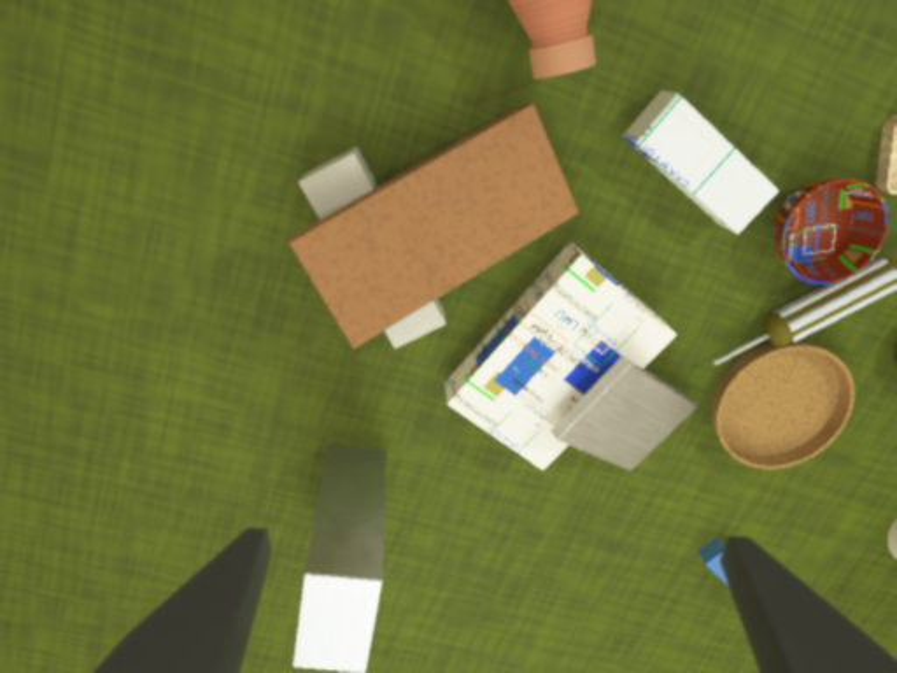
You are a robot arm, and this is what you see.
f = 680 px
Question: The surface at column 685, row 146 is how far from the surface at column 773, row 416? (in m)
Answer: about 0.20 m

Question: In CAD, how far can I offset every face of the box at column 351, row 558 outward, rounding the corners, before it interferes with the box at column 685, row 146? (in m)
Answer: about 0.23 m

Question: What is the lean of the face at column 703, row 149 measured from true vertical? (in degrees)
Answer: about 90 deg

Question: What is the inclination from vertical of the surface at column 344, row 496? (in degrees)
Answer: about 0 deg

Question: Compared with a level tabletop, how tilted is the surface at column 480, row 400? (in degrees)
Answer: about 0 deg

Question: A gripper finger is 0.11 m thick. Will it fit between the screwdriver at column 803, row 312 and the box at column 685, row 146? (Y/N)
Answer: N

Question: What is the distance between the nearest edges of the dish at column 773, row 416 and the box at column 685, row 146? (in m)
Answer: about 0.08 m

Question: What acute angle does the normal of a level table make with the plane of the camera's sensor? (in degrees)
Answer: about 67 deg

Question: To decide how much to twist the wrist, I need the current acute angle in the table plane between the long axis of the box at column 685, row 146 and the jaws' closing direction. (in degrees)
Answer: about 38 deg

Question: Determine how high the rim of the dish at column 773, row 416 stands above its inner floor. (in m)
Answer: about 0.01 m

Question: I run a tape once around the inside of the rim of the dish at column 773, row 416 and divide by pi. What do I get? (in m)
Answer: about 0.08 m

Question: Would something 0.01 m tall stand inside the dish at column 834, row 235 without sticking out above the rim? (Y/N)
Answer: Y

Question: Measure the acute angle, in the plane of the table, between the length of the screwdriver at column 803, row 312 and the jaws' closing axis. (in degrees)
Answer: about 31 deg

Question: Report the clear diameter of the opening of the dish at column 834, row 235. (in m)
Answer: about 0.06 m

